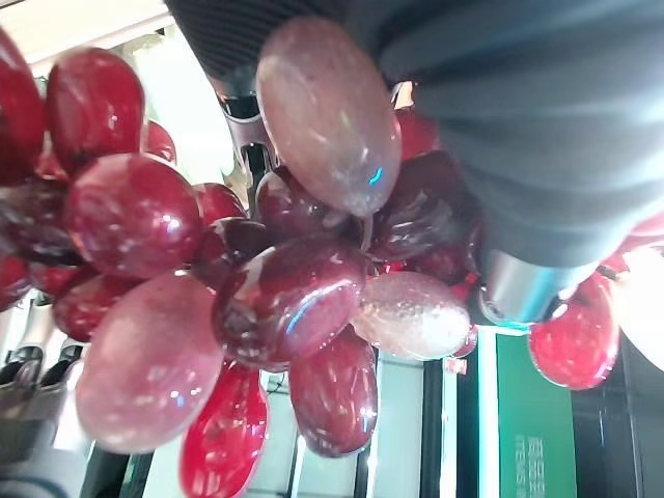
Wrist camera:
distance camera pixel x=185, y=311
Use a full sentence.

In camera coordinates, pixel x=185, y=311 has a depth of 73 millimetres.

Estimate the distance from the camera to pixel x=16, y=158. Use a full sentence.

The distance from the camera to pixel x=16, y=158 comes out to 74 millimetres.

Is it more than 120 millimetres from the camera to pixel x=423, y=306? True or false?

false

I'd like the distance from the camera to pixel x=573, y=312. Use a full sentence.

The estimated depth of pixel x=573, y=312 from the camera is 86 millimetres.

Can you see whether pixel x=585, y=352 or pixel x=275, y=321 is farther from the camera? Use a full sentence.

Ranking pixel x=585, y=352 and pixel x=275, y=321 by depth, the farther comes out as pixel x=585, y=352.

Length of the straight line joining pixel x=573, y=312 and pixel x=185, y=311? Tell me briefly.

Straight-line distance, pixel x=573, y=312 to pixel x=185, y=311: 97 millimetres.

